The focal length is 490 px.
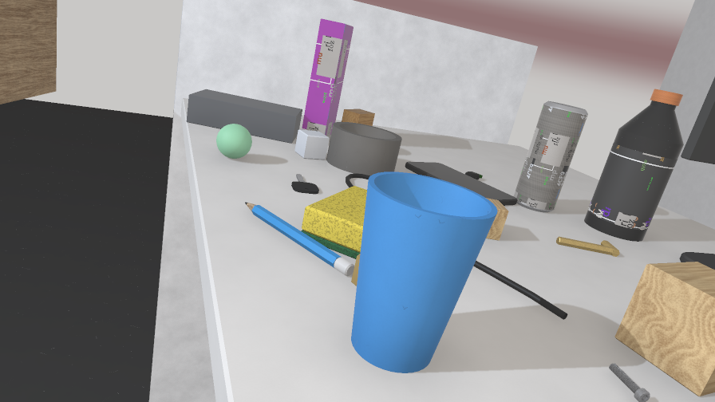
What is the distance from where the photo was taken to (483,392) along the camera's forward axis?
255 mm

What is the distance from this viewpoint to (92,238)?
2.184 m

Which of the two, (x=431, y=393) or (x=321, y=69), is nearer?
(x=431, y=393)

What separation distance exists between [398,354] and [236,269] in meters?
0.130

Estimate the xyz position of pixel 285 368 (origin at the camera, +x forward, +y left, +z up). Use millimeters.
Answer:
(241, 36, -83)

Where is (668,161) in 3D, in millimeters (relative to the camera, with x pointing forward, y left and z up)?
(550, -352, 45)

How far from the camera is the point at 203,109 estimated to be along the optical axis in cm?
67.7

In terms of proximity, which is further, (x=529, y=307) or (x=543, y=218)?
(x=543, y=218)

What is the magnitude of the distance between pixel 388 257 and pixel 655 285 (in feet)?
0.659

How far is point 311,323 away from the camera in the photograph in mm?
282

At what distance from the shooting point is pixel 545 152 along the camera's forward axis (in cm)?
59.5

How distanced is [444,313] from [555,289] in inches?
7.68

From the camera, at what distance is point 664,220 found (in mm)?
718

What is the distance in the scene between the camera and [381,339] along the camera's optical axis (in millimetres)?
250

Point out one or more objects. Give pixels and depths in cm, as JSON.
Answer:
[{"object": "phone", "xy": [460, 180], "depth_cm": 65.6}, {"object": "box", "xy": [244, 114], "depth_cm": 67.9}, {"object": "key", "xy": [304, 186], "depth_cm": 51.0}, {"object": "cup", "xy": [413, 266], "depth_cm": 22.9}]

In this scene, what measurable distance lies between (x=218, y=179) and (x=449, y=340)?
0.293 meters

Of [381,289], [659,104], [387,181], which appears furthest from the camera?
[659,104]

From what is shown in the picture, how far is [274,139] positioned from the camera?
2.262 ft
